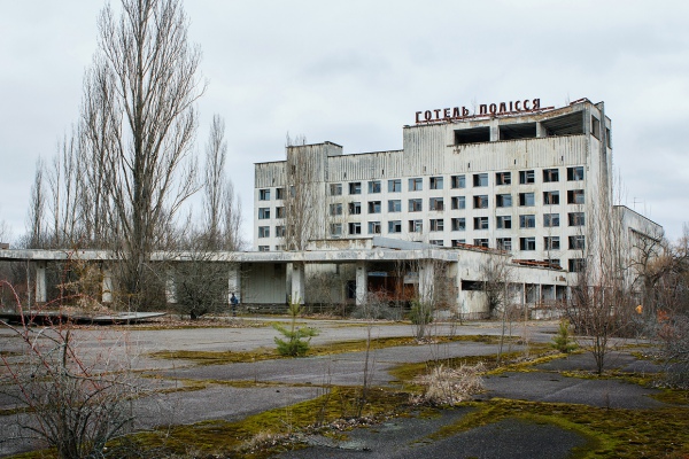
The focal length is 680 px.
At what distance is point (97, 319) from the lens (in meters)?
25.3

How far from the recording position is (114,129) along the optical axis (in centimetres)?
3139

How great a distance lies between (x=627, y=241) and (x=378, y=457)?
58.9 metres

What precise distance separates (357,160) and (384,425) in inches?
2771

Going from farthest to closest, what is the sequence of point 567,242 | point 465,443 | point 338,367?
point 567,242, point 338,367, point 465,443

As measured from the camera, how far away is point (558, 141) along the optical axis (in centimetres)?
6581

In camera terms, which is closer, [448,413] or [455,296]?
[448,413]

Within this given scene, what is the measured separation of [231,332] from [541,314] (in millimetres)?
31606

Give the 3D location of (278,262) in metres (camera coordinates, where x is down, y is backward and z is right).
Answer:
(2.55, -53.22, -5.14)

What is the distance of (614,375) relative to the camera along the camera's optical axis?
12.1 m

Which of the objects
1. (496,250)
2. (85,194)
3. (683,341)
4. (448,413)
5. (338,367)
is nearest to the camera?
(448,413)

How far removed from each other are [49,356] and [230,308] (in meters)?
31.9

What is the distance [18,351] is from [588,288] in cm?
1236

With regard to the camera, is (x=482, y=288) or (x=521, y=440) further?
(x=482, y=288)

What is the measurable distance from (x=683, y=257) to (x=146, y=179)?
27850 millimetres

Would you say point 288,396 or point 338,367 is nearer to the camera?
point 288,396

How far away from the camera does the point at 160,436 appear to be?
21.0 ft

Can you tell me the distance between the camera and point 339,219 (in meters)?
77.2

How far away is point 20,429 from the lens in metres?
5.88

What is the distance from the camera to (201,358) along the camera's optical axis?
14320mm

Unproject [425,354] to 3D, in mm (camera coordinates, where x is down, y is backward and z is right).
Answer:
(2928, -16078, 1903)

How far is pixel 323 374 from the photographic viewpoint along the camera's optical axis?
37.7 ft

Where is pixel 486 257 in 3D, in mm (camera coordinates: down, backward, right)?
(2044, -49688, 10301)
